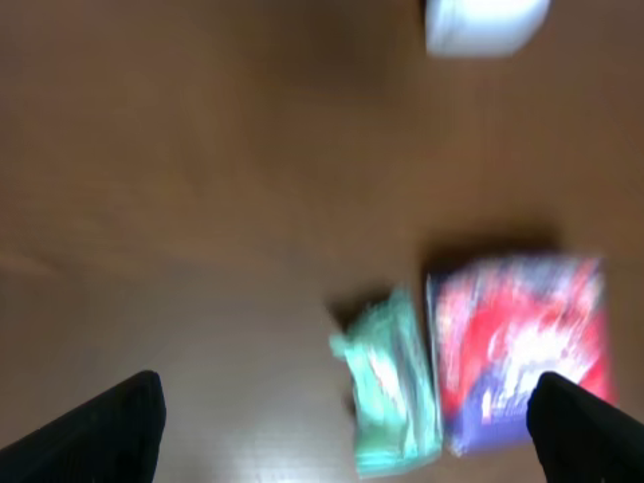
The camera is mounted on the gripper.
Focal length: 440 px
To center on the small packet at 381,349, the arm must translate right.
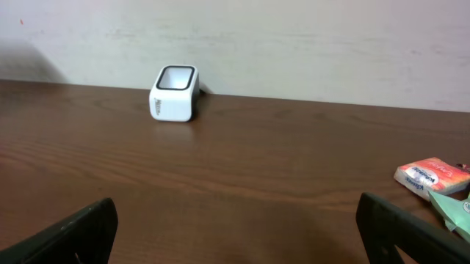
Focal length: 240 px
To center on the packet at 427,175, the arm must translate right.
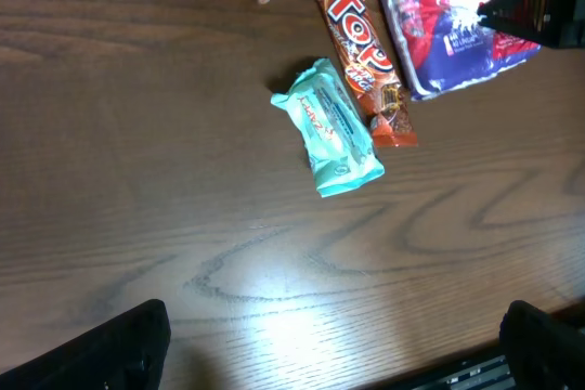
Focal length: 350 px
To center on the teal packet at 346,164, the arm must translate right.
